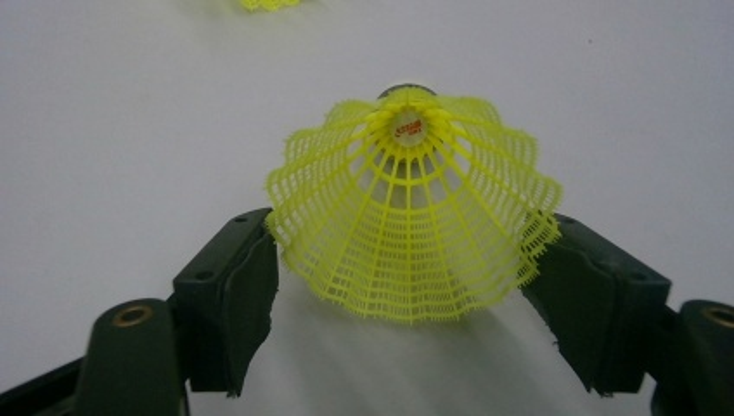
Measured from the camera, point (241, 188) is 13.3 cm away.
The camera is separated from point (57, 37) by 17.2 cm.
Straight-line distance, point (241, 188) to point (695, 262): 15.9 cm.
